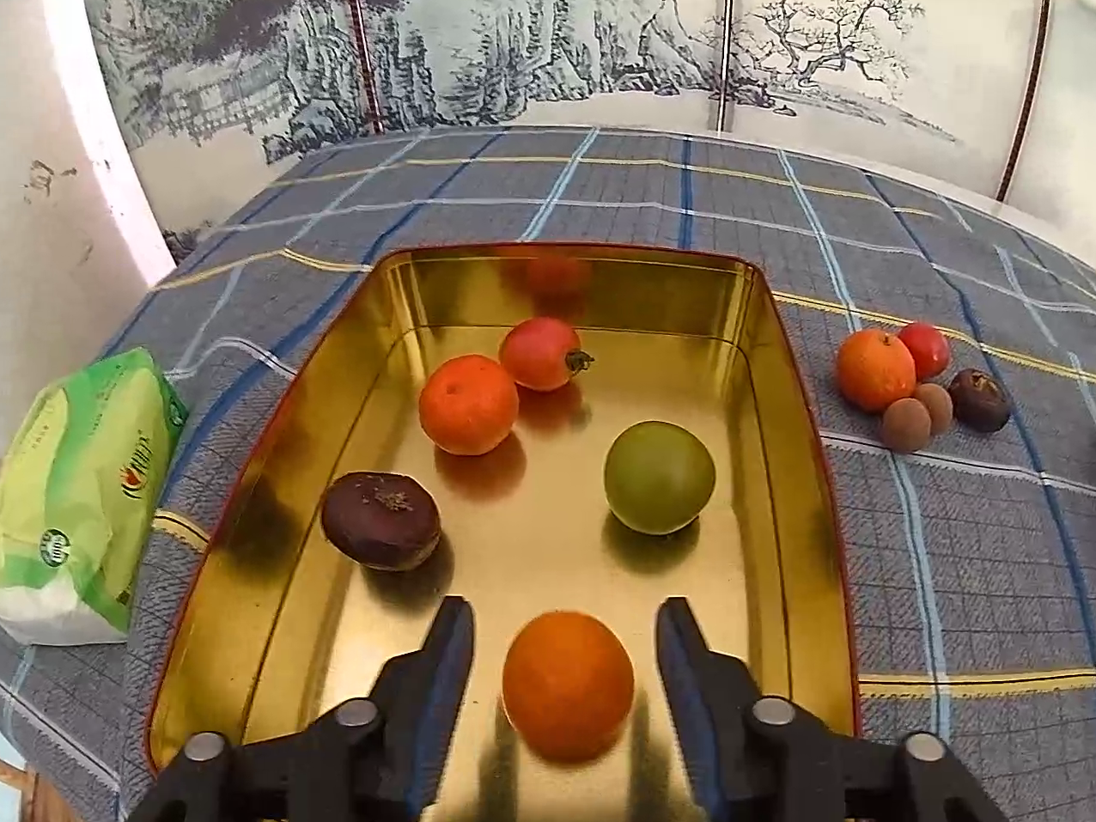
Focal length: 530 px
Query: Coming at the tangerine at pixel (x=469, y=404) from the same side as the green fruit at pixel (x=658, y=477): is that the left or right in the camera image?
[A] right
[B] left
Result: [A] right
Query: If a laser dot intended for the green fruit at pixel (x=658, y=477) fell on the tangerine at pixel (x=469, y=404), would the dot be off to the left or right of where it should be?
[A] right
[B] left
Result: [B] left
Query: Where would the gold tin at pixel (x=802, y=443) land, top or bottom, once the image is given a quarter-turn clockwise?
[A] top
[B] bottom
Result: [B] bottom
